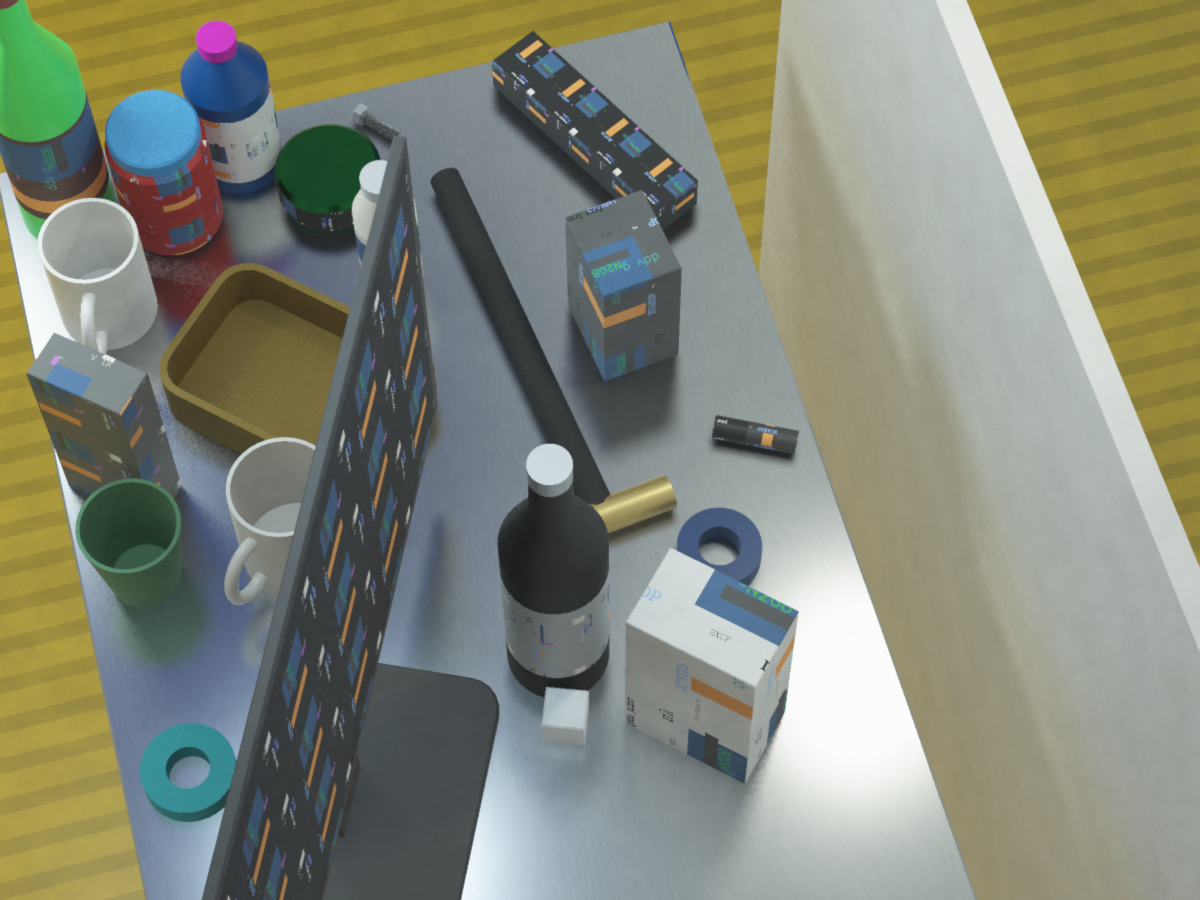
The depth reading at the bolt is eight feet.
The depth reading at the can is seven feet.
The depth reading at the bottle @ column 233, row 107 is seven feet.
